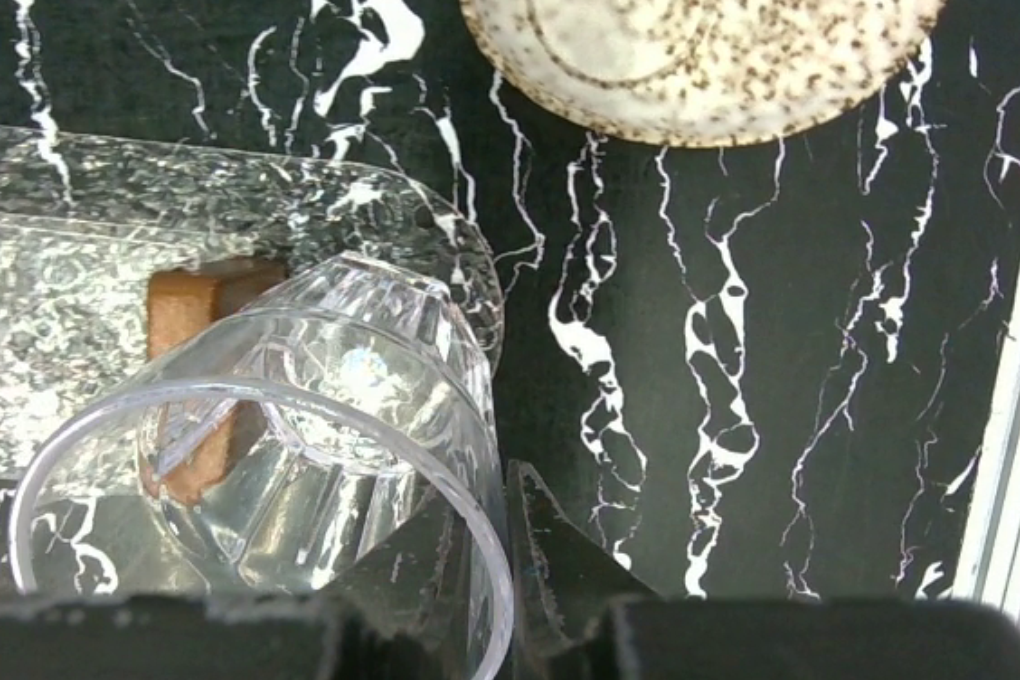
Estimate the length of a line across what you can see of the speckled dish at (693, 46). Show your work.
True span ~ 16.0 cm
Edge pixels: (480, 46), (919, 46)
Span in the image = 919 - 480 = 439 px
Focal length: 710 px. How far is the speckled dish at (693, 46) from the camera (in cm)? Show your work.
Distance from the camera = focal length * true span / span in the image = 710 * 16.0 / 439 = 25.9 cm
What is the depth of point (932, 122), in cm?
27.1
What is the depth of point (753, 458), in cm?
29.9
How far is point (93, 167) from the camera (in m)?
0.259
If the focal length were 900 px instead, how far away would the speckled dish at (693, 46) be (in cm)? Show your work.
Distance from the camera = focal length * true span / span in the image = 900 * 16.0 / 439 = 32.8 cm
